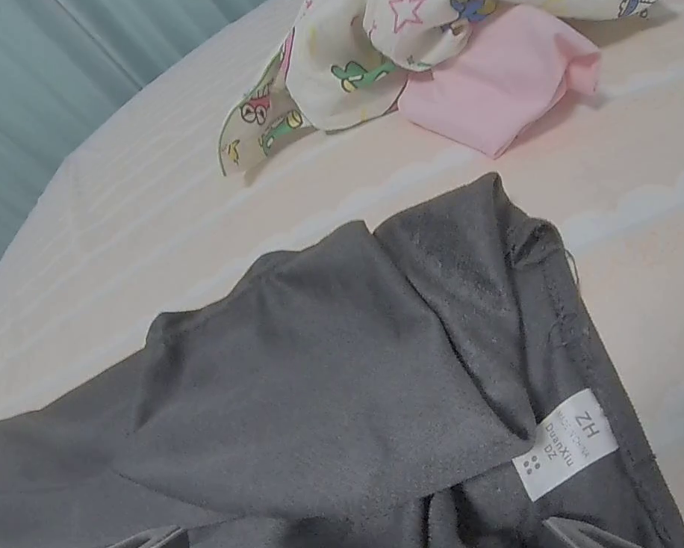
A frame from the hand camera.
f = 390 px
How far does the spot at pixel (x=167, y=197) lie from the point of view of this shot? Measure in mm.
around 365 mm
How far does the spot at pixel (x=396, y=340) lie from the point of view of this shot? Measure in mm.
around 131 mm
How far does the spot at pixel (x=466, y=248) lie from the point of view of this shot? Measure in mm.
around 138 mm
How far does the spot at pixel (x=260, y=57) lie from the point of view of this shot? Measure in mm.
around 526 mm
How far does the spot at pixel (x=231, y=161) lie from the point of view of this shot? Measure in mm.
around 275 mm
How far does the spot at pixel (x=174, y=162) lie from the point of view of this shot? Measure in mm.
around 420 mm
